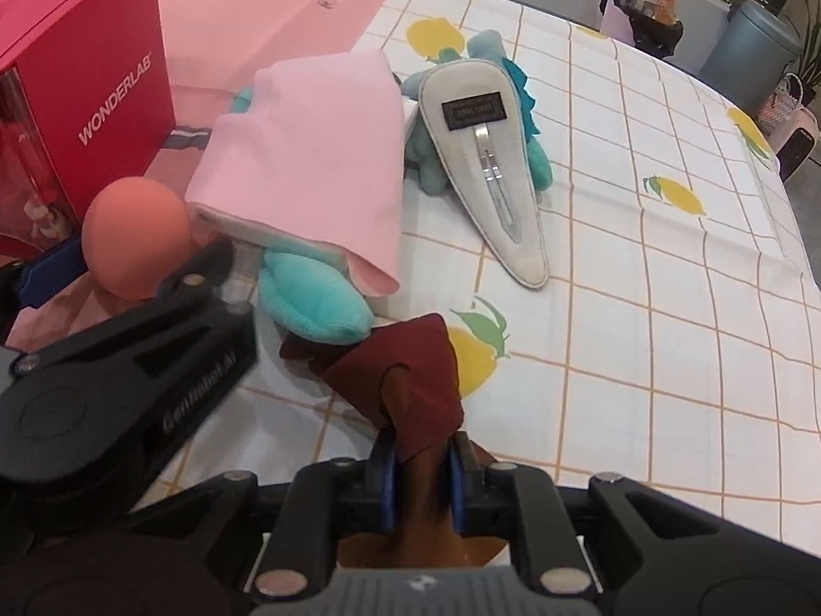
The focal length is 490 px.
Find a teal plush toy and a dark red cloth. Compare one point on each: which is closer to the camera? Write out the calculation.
Teal plush toy: pixel (317, 296), depth ≈ 17.3 cm
Dark red cloth: pixel (414, 384), depth ≈ 13.1 cm
Comparison: 13.1 < 17.3
Answer: dark red cloth
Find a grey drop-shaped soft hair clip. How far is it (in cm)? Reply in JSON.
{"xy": [488, 164], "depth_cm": 23.6}
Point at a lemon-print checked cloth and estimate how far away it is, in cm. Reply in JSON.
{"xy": [659, 293], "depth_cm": 25.0}
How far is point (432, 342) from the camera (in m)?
0.138
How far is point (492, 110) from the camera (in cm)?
22.8
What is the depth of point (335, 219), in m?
0.185
